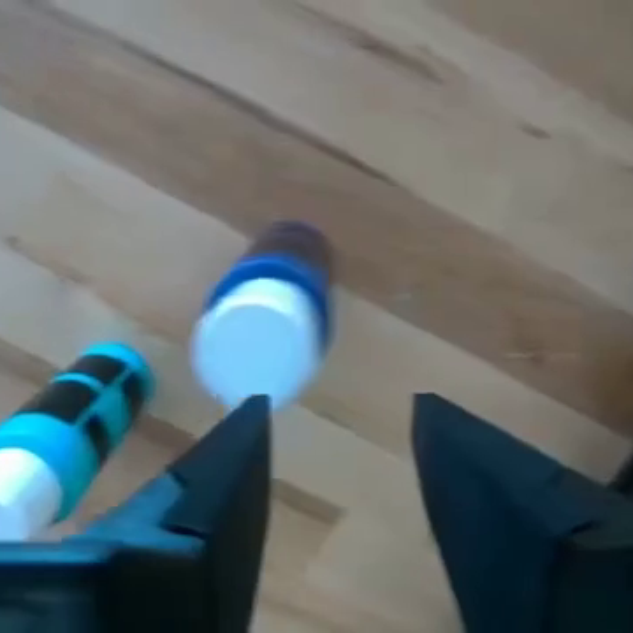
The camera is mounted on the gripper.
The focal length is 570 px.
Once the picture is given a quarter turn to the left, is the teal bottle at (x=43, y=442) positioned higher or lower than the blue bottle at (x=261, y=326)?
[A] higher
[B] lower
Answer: B
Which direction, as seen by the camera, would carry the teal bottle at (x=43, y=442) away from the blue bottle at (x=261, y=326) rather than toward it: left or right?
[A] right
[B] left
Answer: B
